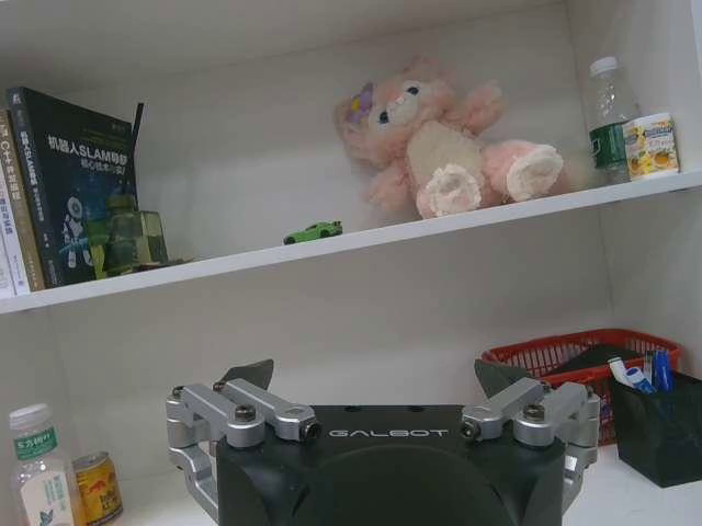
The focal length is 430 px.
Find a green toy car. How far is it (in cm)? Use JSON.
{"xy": [315, 230], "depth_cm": 57.4}
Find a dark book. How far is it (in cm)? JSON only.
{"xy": [77, 186], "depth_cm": 60.1}
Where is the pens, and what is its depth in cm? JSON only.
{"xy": [663, 373], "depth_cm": 52.9}
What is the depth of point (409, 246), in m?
0.73
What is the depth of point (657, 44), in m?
0.54
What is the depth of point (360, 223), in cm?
73.2
